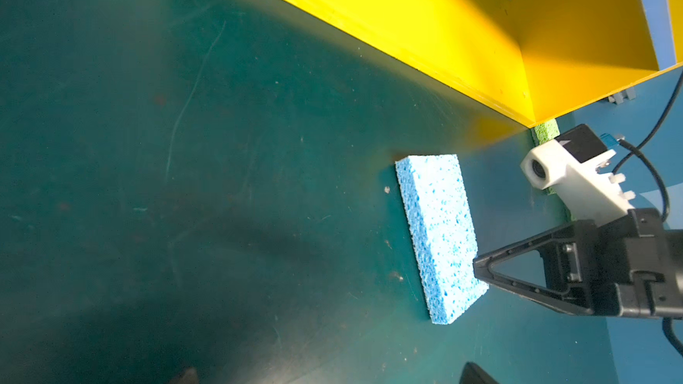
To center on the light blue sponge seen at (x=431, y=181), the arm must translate right.
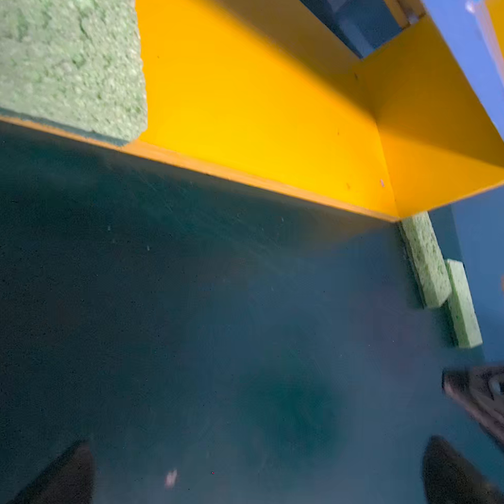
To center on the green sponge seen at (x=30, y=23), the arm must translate left.
